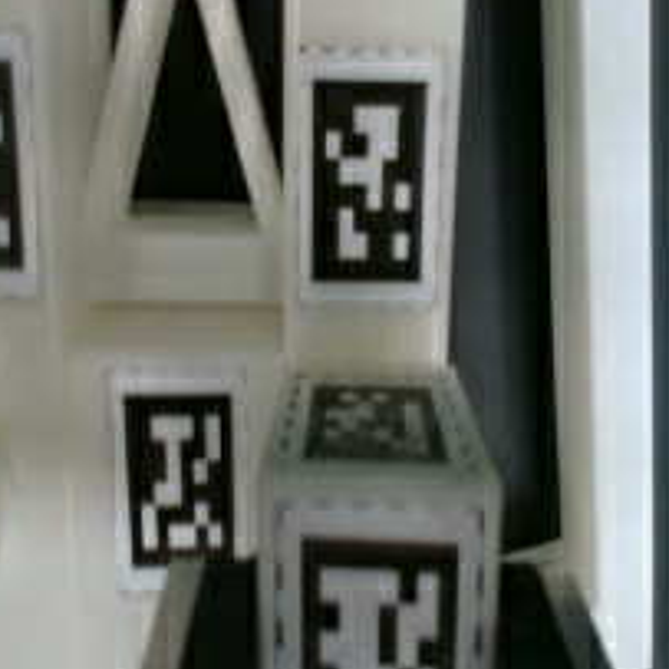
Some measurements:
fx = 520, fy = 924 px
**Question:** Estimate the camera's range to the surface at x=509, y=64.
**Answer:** 18.3 centimetres

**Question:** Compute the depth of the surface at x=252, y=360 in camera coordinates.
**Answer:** 9.9 centimetres

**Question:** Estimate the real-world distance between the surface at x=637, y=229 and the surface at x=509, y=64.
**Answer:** 5.2 centimetres

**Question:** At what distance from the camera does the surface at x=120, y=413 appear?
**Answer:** 10.0 centimetres

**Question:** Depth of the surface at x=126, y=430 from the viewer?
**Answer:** 10.1 centimetres

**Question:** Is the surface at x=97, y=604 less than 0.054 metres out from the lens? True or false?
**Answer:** False

